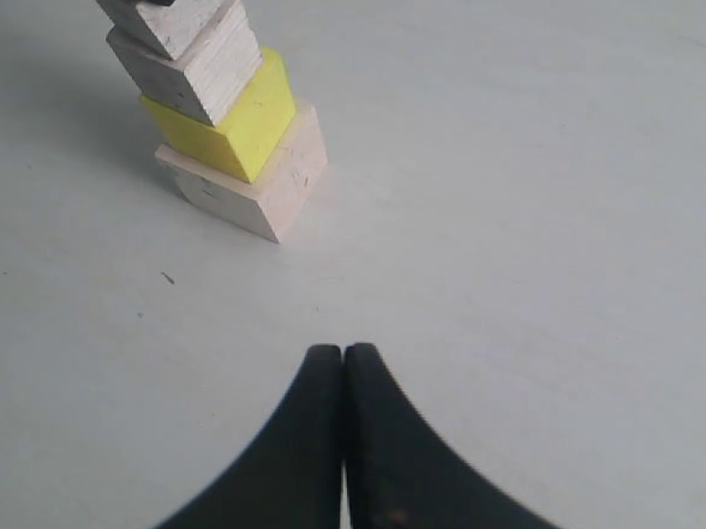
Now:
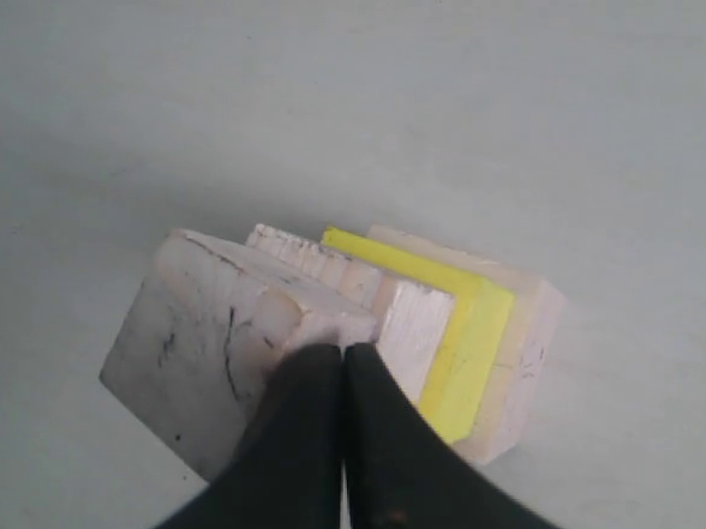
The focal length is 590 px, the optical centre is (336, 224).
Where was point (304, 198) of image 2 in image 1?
hidden
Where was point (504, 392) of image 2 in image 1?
[280, 163]
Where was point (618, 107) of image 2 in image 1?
[379, 58]
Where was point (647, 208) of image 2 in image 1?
[385, 115]
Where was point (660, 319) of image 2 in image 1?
[380, 175]
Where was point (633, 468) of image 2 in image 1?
[350, 257]
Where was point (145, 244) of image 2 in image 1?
[8, 101]
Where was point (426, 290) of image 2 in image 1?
[249, 25]
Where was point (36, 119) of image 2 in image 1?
out of view
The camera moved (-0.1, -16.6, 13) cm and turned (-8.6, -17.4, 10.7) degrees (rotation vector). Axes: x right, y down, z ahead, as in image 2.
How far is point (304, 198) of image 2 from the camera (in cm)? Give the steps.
Same point in image 1: hidden, so can't triangulate
Depth: about 39.0 cm
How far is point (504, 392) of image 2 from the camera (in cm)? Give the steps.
Same point in image 1: (280, 163)
Lens distortion: small
Without the rotation = (280, 163) rotated by (8.6, 17.4, -10.7) degrees = (442, 64)
Shift in y = 64 - 392 = -328 px
Pixels from centre = 64 - 224 = -160 px
Depth = (focal length * move down - pixels from centre * move ahead) / shift = (590 * (-16.6) - (-160) * 13) / (-328) = (-9794 - (-2080)) / (-328) = -7714 / (-328) = 23.5 cm
